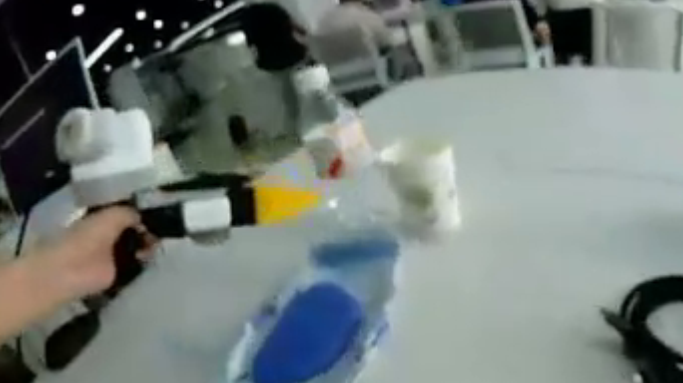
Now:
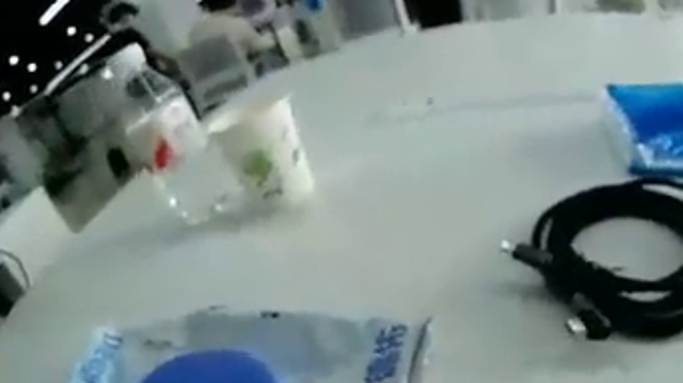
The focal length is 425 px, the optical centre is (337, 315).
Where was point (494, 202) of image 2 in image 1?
[599, 269]
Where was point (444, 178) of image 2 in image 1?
[564, 238]
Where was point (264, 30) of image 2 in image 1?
[397, 26]
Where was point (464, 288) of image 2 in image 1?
[566, 335]
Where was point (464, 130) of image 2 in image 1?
[585, 194]
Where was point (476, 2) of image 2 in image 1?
[607, 39]
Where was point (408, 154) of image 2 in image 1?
[538, 208]
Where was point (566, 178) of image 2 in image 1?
[656, 259]
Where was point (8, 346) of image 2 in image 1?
[151, 297]
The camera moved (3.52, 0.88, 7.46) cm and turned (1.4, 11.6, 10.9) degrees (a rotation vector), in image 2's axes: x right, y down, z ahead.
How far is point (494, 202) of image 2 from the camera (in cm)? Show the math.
Match in image 1: (599, 269)
Lens distortion: too large to triangulate
Estimated depth ≈ 23.4 cm
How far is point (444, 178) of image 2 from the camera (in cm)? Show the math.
Match in image 1: (564, 238)
Lens distortion: too large to triangulate
Estimated depth ≈ 27.2 cm
